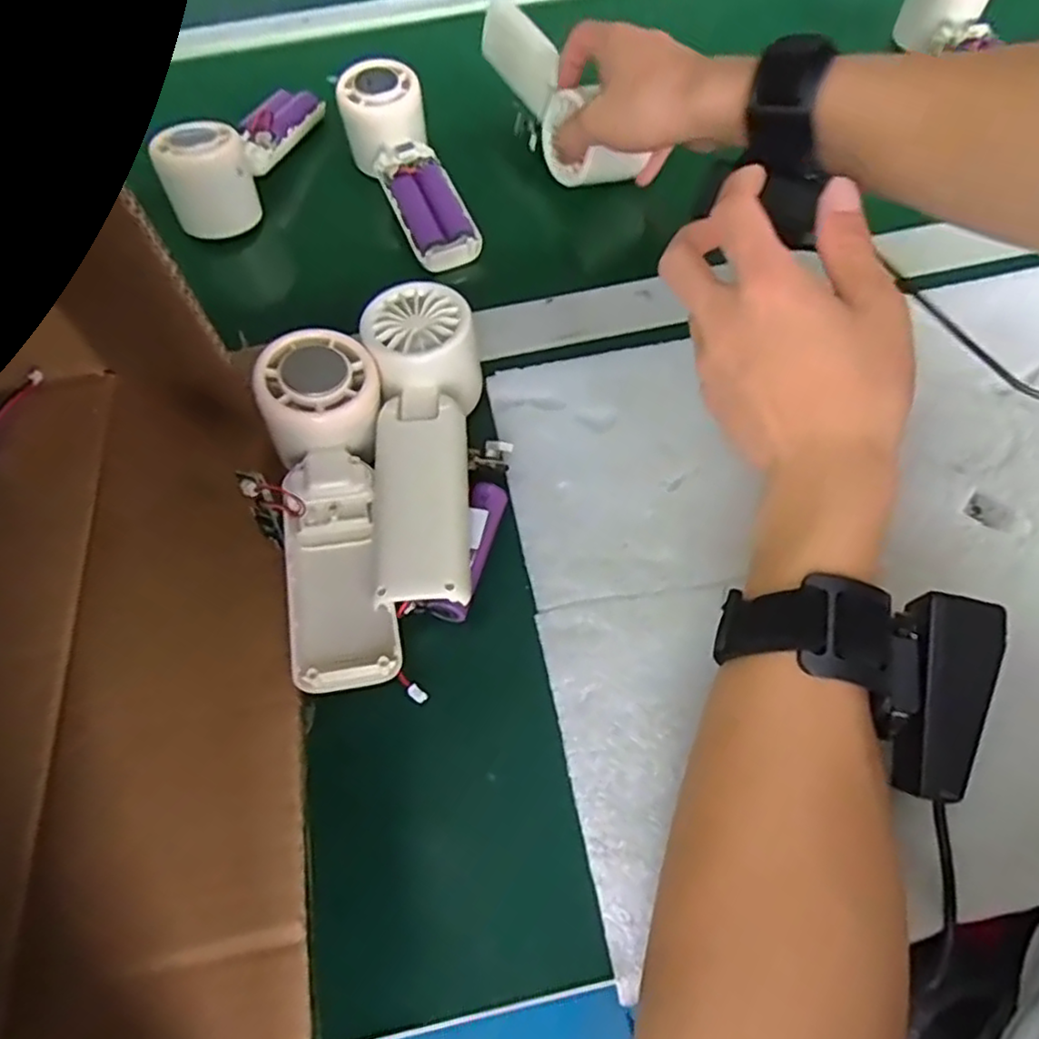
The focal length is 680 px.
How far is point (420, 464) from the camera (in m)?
0.30
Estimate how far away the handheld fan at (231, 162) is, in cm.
47.5
